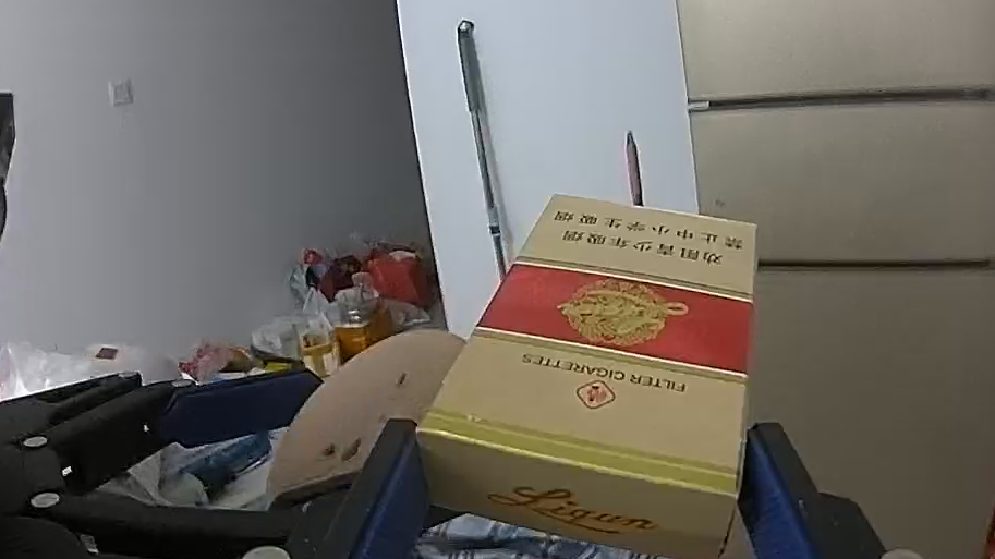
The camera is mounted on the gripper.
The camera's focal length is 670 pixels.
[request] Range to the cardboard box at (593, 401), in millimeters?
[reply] Roughly 117 millimeters from the viewpoint.
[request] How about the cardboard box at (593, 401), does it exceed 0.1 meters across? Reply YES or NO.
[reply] NO
